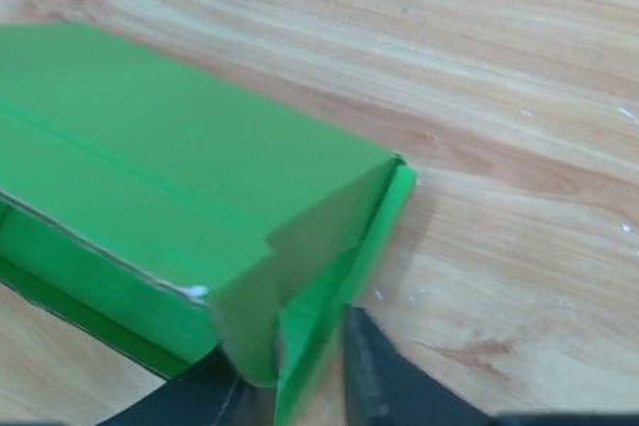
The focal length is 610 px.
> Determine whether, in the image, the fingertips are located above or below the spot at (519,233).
below
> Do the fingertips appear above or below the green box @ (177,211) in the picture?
below
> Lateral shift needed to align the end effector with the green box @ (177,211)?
left: 1.7 cm
